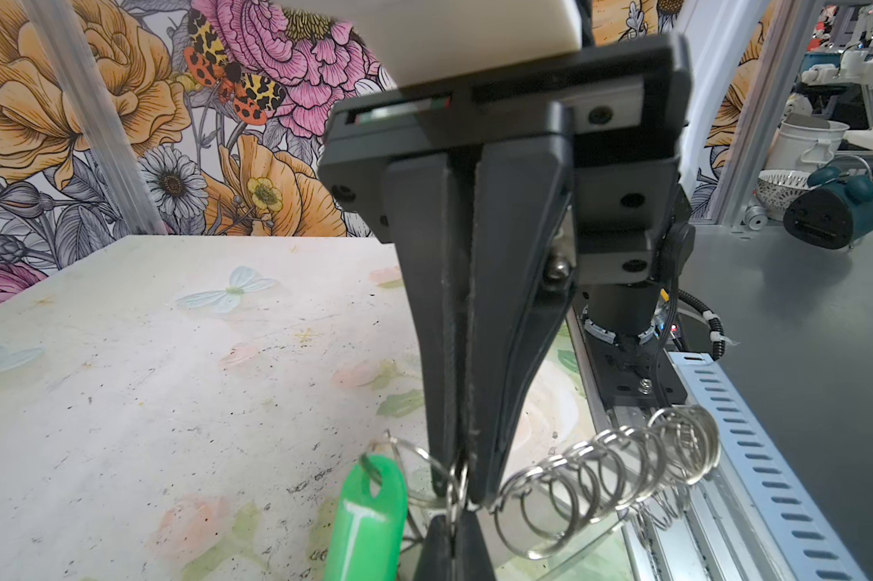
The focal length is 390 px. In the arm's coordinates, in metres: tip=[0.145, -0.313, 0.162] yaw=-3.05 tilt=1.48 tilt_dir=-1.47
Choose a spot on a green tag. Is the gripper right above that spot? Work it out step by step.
Green tag: at (360, 559)
Where the gripper would land: (451, 541)
Offset right in the image ≈ -0.018 m
Offset up in the image ≈ -0.009 m
Image right, in the arm's axes = (cos(yaw), sin(yaw)) = (cos(-3.05), sin(-3.05)) = (-0.996, -0.091)
Image up, in the arm's axes = (-sin(yaw), cos(yaw)) = (0.091, -0.996)
Move = offset right · image right + offset up · image up = -0.018 · (-0.996, -0.091) + (-0.009) · (0.091, -0.996) = (0.017, 0.011) m
Goal = tip + move = (0.145, -0.313) + (0.017, 0.011) = (0.162, -0.302) m
Length of the move = √(0.017² + 0.011²) = 0.02025 m
Lined up (within 0.02 m)? 0.02025 ≥ 0.02, so no
